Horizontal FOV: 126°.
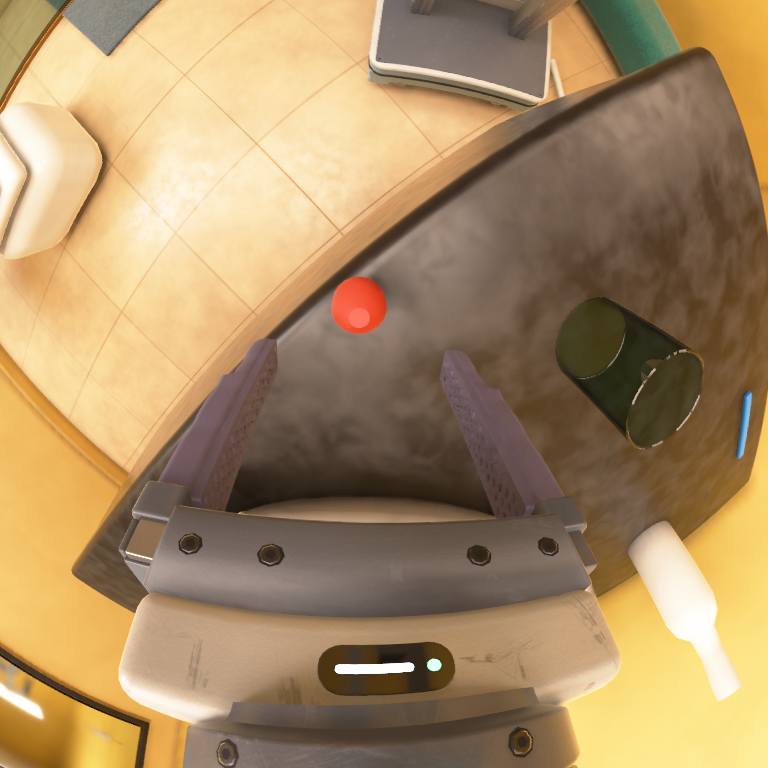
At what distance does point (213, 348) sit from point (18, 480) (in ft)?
4.376

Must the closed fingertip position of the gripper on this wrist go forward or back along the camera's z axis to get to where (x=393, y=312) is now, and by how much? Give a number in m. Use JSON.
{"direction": "forward", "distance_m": 0.058}

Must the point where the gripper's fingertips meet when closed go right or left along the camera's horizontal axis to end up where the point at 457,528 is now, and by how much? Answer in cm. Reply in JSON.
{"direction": "right", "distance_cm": 2.5}

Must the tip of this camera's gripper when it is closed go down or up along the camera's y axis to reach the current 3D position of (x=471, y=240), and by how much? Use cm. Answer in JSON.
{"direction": "up", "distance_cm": 7.9}

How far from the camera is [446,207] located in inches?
7.62

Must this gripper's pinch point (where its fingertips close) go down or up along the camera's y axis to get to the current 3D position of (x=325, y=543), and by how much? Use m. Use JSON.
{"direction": "down", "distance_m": 0.040}

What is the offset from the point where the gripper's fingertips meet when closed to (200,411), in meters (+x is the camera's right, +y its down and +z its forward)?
(-0.048, 0.021, -0.066)

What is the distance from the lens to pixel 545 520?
0.064 metres

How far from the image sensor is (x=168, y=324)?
124.0 cm

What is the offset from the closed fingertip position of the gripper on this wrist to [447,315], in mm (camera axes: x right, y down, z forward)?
(54, -34, 61)

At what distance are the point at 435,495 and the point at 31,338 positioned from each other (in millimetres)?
2140

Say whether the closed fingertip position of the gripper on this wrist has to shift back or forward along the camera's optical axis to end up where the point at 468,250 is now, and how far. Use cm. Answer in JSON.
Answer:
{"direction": "forward", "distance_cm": 4.0}

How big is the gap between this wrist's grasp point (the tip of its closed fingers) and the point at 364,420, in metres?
0.107

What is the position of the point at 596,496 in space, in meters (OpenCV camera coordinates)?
(0.256, 0.135, 0.350)

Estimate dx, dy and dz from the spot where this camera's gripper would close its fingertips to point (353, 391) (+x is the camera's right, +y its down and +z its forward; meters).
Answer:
(-0.011, 0.017, 0.086)

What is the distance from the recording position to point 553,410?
277 mm

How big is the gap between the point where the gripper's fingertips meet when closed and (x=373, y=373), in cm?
8.0

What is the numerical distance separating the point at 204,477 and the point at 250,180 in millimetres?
1257

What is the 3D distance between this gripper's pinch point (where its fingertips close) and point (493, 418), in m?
0.075

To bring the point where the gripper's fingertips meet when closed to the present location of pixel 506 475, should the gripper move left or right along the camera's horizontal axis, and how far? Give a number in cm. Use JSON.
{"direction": "right", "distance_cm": 4.7}
